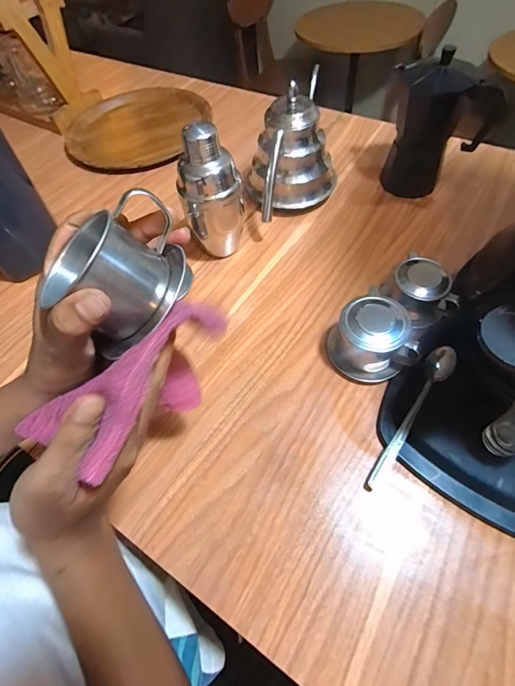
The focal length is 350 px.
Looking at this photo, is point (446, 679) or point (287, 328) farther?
point (287, 328)

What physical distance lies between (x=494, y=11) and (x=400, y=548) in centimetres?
218.7

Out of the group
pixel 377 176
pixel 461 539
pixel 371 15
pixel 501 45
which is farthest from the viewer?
pixel 371 15

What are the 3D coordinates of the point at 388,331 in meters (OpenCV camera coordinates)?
(0.136, -0.012, 0.366)

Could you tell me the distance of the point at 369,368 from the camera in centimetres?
40.4

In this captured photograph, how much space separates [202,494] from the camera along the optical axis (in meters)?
0.356

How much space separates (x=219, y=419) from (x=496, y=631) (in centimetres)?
30.2

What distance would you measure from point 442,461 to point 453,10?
6.885ft

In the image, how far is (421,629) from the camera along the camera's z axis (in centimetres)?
28.8

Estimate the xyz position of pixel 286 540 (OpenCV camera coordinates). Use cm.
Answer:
(2.7, 18.4, 32.8)

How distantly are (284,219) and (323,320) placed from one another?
20.1 cm

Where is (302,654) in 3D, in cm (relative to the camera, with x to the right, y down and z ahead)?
(3.7, 25.1, 28.4)

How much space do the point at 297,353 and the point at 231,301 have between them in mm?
120

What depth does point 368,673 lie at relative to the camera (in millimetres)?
275

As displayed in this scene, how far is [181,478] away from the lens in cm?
36.5

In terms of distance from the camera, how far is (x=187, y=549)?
13.01 inches

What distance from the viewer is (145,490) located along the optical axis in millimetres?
360

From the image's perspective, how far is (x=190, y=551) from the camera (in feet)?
1.079

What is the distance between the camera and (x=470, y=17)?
5.105 feet

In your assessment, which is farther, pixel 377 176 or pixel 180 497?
pixel 377 176

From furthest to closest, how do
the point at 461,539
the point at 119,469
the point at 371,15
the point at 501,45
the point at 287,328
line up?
the point at 371,15 > the point at 501,45 > the point at 287,328 > the point at 461,539 > the point at 119,469

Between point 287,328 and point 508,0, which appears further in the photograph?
point 508,0

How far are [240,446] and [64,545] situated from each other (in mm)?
193
